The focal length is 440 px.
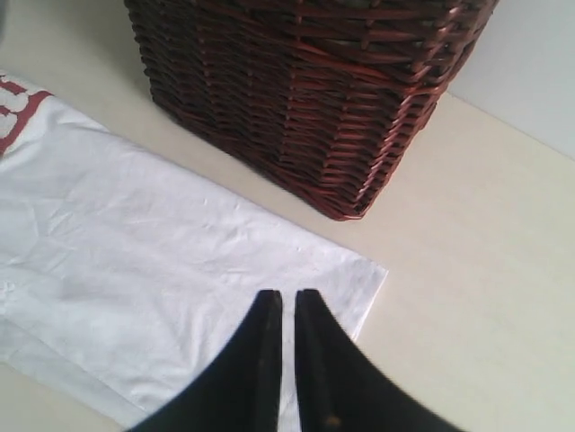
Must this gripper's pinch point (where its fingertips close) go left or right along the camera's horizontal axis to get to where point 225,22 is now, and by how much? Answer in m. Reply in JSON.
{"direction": "left", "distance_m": 0.045}

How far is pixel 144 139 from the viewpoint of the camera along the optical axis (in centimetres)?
48.5

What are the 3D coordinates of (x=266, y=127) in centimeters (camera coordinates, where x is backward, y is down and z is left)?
(-40.9, -6.6, 1.6)

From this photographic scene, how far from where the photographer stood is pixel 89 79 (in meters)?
0.519

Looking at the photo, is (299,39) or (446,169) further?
(446,169)

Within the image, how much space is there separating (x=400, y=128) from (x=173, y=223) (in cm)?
23.5

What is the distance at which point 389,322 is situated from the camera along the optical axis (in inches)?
16.25

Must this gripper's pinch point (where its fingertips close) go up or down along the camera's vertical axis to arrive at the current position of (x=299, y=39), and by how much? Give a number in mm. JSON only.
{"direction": "up", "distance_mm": 141}

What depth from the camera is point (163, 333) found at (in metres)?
0.388

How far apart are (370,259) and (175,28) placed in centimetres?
27.7

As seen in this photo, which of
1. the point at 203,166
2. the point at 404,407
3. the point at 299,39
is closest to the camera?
the point at 404,407

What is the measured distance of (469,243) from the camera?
45.8cm

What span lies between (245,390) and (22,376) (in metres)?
0.382

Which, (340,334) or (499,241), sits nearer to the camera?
(340,334)

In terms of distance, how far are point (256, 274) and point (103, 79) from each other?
0.297 meters

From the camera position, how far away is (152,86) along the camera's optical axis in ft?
1.590

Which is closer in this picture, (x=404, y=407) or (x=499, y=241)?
(x=404, y=407)

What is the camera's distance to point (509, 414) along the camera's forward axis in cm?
38.5

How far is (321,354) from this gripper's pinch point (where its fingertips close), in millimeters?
37

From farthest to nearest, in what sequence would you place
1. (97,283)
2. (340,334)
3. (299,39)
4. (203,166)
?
1. (203,166)
2. (97,283)
3. (299,39)
4. (340,334)

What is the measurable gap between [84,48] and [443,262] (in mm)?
481

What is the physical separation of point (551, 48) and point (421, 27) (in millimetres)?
265

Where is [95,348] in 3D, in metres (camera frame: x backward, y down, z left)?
(-0.378, 0.127, 0.160)

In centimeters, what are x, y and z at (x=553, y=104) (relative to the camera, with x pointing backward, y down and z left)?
(-48.0, -10.1, -29.0)

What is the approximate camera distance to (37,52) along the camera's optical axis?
1.746ft

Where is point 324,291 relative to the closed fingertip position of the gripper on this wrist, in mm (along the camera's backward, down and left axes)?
(-299, 53, -37)

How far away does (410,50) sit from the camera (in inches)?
10.51
